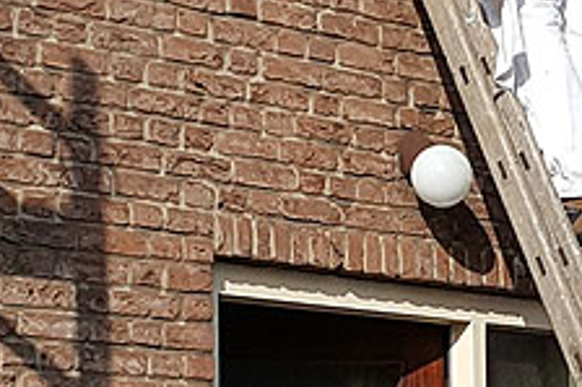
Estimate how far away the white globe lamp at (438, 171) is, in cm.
861.7
